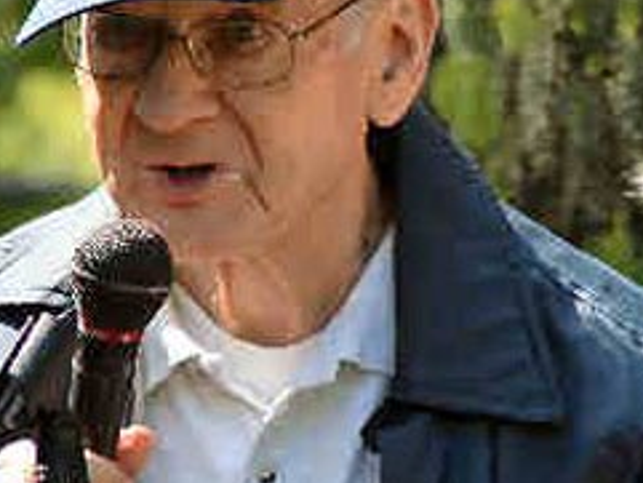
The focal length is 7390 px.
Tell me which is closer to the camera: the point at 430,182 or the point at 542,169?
the point at 430,182

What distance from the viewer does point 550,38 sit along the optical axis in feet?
31.2

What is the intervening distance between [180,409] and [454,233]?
30cm

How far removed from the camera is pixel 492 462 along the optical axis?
6.40 m

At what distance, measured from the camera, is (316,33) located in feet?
21.1

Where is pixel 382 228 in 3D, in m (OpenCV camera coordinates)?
(0.06, -0.01, 6.85)

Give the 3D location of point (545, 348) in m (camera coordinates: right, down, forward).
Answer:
(0.20, 0.09, 6.51)

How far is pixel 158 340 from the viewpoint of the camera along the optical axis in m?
6.69

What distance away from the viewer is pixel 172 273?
19.4ft

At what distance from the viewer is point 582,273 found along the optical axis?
22.1 feet

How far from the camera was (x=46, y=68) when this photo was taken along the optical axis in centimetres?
2744

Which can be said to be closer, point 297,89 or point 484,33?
point 297,89

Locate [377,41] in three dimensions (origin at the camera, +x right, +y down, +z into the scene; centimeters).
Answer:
(5, -18, 658)

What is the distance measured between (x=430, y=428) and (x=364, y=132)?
1.03ft

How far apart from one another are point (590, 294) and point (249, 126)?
0.44 m

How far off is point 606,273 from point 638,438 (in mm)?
461

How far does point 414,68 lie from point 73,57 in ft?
1.08

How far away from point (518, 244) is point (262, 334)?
254mm

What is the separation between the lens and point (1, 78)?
2629 cm

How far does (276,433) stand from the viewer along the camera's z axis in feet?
21.7
